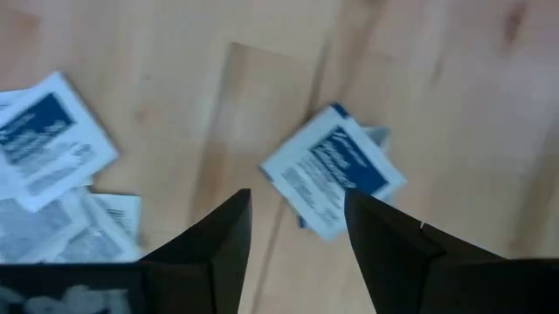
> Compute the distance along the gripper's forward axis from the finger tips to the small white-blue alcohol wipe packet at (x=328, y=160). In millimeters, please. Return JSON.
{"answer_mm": 32}
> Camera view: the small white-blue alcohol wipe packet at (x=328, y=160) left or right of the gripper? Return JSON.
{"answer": "right"}
